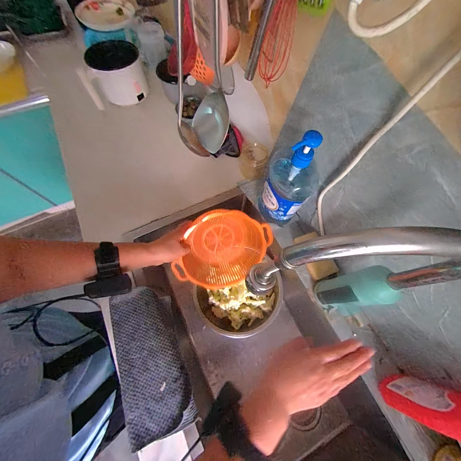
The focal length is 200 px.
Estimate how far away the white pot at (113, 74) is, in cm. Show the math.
Endpoints: (78, 74), (145, 74)
True size ≈ 23.6 cm
Size in pixels = 145 − 78 = 67 px
Distance from the camera = focal length × true size ÷ size in pixels = 200 × 23.6 ÷ 67 = 70.4 cm
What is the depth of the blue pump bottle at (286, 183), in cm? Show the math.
Endpoints: (309, 130), (279, 226)
True size ≈ 22.1 cm
Size in pixels = √((309 − 279)² + (226 − 130)²) = 101 px
Distance from the camera = focal length × true size ÷ size in pixels = 200 × 22.1 ÷ 101 = 43.8 cm
